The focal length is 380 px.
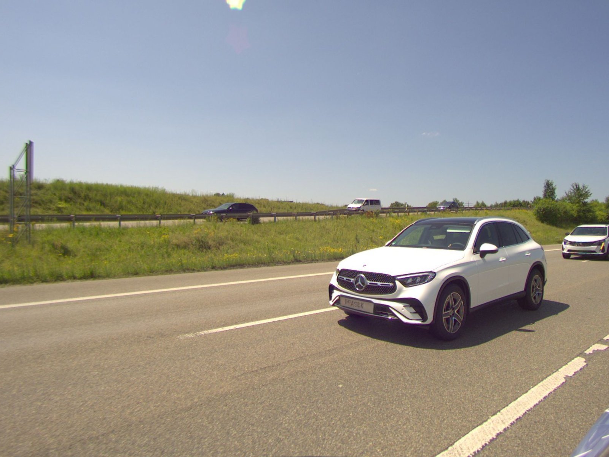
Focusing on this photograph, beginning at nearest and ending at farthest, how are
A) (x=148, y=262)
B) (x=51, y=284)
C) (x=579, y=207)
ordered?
(x=51, y=284), (x=148, y=262), (x=579, y=207)

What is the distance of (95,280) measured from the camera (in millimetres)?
10307

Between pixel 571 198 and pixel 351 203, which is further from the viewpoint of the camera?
pixel 571 198

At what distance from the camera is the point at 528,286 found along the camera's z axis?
649 centimetres

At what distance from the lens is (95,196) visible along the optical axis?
3036 cm

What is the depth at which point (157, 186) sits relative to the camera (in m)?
35.2

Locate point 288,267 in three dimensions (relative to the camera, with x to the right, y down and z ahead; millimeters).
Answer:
(-577, 1337, 13542)

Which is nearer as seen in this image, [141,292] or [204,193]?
[141,292]

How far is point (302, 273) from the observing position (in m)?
11.7

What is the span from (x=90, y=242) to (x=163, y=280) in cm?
794

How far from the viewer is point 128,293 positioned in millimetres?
8297

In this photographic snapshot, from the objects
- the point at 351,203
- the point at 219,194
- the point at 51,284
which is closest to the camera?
the point at 51,284

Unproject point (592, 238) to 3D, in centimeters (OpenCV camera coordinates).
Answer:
(1310, 45, 1684)

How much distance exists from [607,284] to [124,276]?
516 inches

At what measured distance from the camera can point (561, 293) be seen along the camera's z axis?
8.15 meters

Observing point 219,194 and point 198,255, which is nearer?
point 198,255

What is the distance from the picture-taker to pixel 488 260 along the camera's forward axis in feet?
18.3

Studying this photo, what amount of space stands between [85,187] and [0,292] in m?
25.1

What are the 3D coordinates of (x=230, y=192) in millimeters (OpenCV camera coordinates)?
(-7962, -3766, 41120)

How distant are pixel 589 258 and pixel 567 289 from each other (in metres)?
10.8

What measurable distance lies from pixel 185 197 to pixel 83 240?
68.9 feet

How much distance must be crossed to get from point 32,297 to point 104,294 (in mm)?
1347

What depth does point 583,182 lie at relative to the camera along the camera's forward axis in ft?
221
